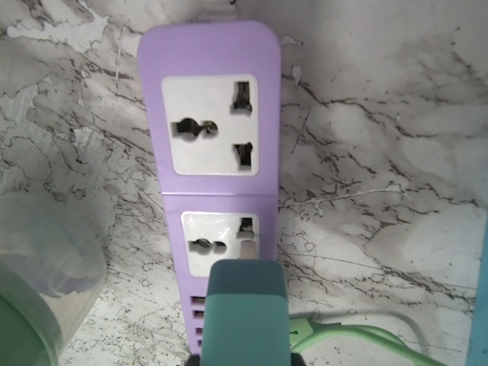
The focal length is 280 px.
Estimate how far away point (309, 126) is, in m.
0.13
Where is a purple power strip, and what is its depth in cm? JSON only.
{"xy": [218, 48], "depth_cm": 9.0}
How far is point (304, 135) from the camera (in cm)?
13.0
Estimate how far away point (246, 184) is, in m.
0.11
